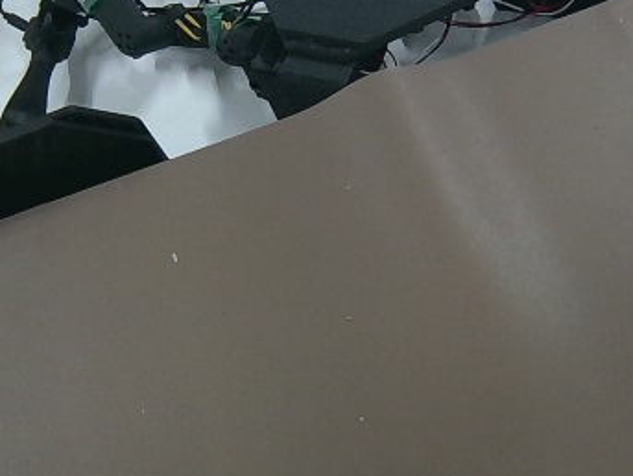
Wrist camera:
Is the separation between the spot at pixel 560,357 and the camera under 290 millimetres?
No.
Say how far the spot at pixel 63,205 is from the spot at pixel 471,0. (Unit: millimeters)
296 millimetres.
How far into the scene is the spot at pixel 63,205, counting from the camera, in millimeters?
569 millimetres.
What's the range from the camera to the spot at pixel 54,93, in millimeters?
767 millimetres.
